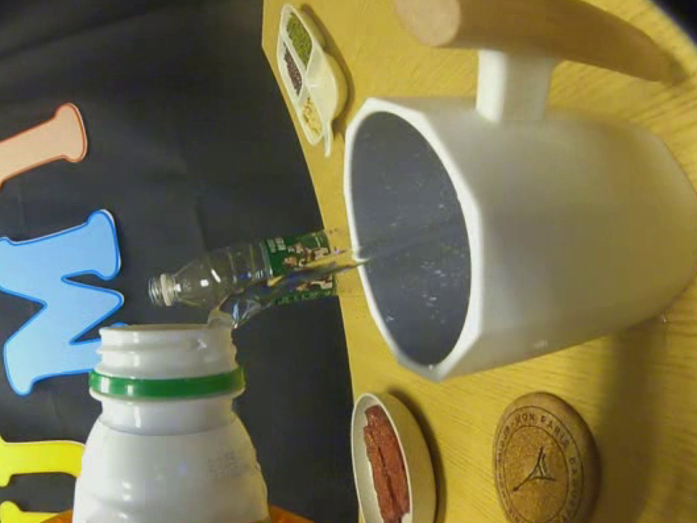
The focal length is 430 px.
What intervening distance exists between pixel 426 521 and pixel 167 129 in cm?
88.7

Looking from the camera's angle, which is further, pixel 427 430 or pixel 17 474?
pixel 17 474

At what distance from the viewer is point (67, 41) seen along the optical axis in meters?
0.844

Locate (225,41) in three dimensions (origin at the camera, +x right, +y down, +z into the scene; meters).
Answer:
(-0.226, -0.626, 0.905)

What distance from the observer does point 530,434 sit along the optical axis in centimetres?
18.4

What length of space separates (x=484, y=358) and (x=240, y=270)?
0.279 metres

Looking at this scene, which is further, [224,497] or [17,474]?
[17,474]

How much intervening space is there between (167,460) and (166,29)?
1156 mm

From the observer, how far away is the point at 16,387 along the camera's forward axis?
62.2cm

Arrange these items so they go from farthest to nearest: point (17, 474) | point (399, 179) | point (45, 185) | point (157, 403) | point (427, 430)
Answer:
point (45, 185) → point (17, 474) → point (427, 430) → point (399, 179) → point (157, 403)

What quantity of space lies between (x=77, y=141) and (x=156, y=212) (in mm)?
295

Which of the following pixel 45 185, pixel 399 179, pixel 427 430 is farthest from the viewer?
pixel 45 185

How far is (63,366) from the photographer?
0.655 meters

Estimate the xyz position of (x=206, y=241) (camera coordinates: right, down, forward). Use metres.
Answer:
(-0.259, -0.045, 0.770)

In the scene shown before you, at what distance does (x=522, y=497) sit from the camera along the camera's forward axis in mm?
180

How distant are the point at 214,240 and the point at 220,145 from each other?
23.6 cm

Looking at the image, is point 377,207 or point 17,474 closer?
point 377,207

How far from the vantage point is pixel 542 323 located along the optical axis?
0.262ft

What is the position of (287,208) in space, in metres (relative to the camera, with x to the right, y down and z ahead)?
(-0.109, -0.113, 0.808)

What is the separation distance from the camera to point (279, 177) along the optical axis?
825mm

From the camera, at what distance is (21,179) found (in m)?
0.752

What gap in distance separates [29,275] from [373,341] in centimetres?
71.3

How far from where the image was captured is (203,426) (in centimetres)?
8.9
